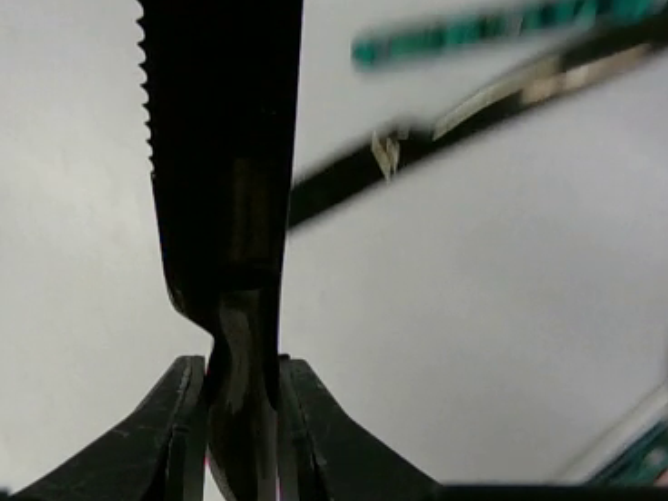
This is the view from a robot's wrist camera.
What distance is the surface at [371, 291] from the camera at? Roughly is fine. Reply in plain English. I'd say 31 centimetres.
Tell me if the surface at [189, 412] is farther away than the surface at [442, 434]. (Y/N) N
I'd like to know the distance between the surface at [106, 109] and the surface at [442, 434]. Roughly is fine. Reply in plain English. Close to 21 centimetres.
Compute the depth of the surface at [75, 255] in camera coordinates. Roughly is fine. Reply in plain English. About 33 centimetres.
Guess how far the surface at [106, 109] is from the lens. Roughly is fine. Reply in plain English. The camera is 31 centimetres from the surface at [106, 109].
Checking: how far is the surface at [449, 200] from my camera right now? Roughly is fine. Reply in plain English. I'd say 30 centimetres.
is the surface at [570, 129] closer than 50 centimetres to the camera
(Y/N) Y
